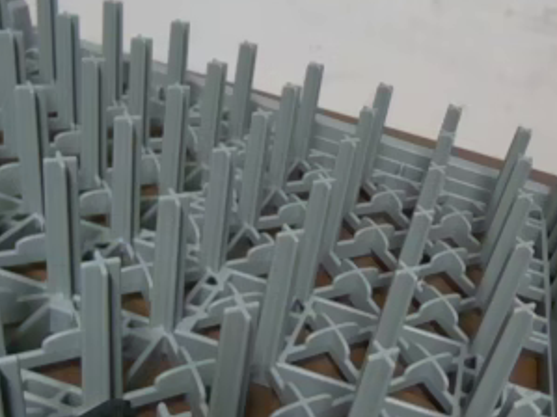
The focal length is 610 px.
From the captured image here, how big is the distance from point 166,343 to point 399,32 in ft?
1.258

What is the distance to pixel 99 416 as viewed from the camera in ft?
0.299

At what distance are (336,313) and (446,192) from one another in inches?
6.95

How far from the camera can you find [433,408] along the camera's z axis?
11.70 inches

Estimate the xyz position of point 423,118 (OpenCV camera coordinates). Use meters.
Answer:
(0.147, -0.091, 0.596)

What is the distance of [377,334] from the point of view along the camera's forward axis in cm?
32.2

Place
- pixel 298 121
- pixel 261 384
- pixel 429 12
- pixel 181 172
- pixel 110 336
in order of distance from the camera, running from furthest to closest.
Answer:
pixel 429 12 → pixel 298 121 → pixel 181 172 → pixel 261 384 → pixel 110 336

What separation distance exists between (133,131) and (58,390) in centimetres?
13.2

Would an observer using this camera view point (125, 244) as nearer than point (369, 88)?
Yes

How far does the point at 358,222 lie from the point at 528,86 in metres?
0.255

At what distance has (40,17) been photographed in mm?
516

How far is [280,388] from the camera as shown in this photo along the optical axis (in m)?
0.293

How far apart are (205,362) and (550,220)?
0.296 m

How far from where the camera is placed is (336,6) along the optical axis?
1.877ft

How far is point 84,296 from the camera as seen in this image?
0.238 m

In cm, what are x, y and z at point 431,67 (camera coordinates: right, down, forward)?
(14.8, -13.6, 57.1)

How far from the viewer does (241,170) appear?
40.6 cm

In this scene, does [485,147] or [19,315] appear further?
[485,147]

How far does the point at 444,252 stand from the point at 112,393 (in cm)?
22.4

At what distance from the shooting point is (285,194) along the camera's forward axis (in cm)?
43.8

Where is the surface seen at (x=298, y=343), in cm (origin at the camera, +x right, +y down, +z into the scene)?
(1.2, 7.1, 32.3)

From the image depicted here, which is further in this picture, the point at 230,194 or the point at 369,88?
the point at 369,88

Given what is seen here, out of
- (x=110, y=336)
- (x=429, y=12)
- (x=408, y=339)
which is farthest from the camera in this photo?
(x=429, y=12)
